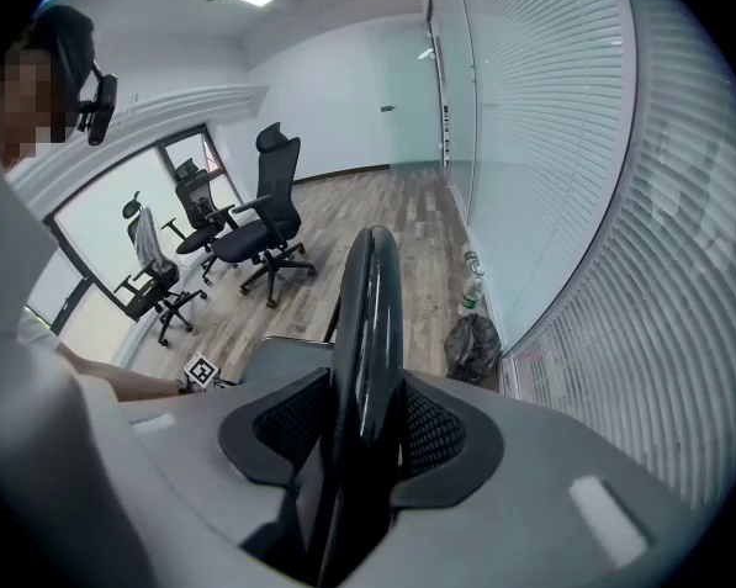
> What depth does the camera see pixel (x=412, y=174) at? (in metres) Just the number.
2.43
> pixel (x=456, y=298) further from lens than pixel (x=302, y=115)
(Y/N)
N.
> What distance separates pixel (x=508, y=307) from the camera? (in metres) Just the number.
0.71
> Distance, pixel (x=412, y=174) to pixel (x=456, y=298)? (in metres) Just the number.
2.31
